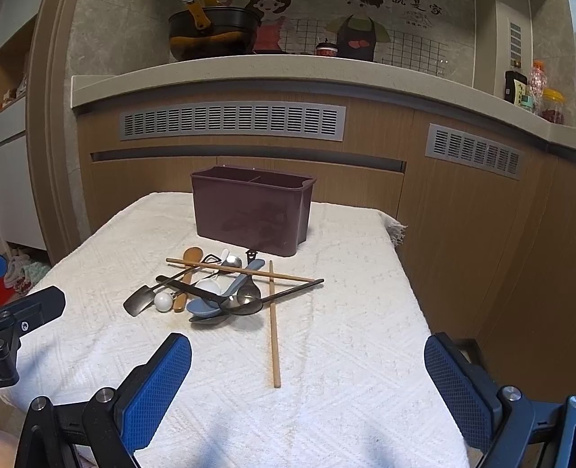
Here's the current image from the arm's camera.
Between pixel (369, 390) and pixel (339, 445), which is at greater depth?
pixel (369, 390)

does pixel (322, 343) sit further than 48 cm away from the lens
Yes or no?
No

Depth-wise, which is further back, pixel (141, 260) or pixel (371, 111)?
pixel (371, 111)

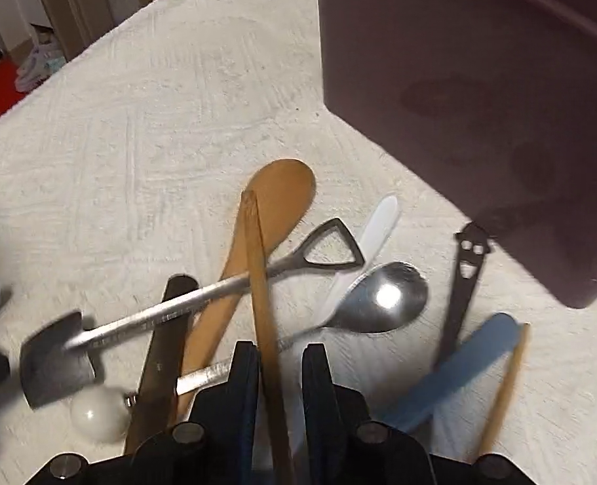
Between pixel (269, 243) and pixel (221, 158), which is at greater depth?
pixel (221, 158)

does pixel (227, 305) sit further than 30 cm away from the lens
Yes or no?
No

Depth-wise, which is further back, pixel (474, 233) or pixel (552, 350)?
pixel (474, 233)

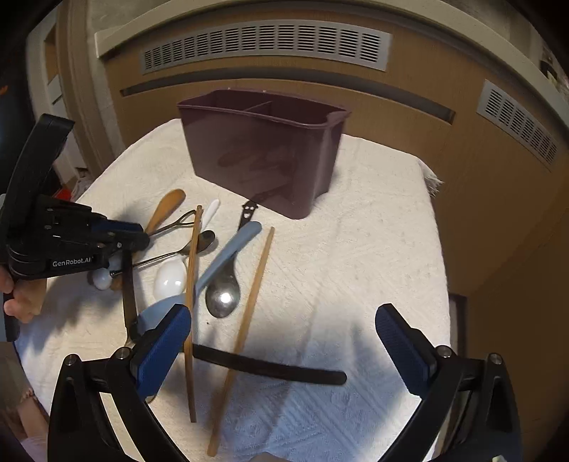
Between pixel (243, 424) and pixel (444, 156), which is at greater depth?
pixel (444, 156)

does pixel (331, 85) sit further than 20 cm away from the lens
Yes or no?
Yes

Depth-wise, which is further back, pixel (306, 354) or pixel (276, 402)?
pixel (306, 354)

